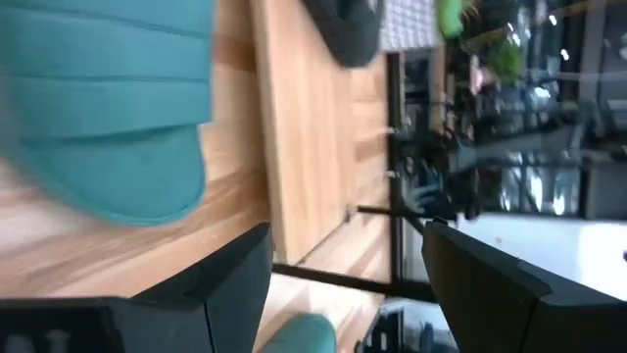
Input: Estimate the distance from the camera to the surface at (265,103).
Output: 10 inches
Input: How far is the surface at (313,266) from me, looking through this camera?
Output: 17 inches
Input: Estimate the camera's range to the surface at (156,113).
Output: 6 inches
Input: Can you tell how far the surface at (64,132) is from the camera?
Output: 5 inches
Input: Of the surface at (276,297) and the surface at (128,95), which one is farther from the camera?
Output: the surface at (276,297)
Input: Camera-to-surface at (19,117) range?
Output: 5 inches
